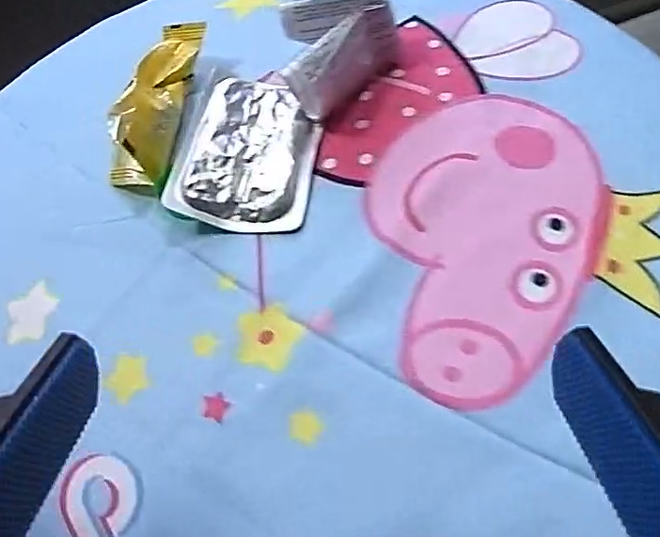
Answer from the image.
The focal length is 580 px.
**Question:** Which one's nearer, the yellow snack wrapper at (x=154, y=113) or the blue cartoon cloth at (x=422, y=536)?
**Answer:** The blue cartoon cloth

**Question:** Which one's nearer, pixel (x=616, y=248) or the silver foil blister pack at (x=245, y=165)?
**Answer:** Pixel (x=616, y=248)

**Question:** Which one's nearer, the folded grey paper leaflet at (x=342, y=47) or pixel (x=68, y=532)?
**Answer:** Pixel (x=68, y=532)

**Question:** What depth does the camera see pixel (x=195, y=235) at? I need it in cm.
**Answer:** 27.7 cm

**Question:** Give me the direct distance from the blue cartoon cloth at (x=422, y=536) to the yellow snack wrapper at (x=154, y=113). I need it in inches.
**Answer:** 9.4 in

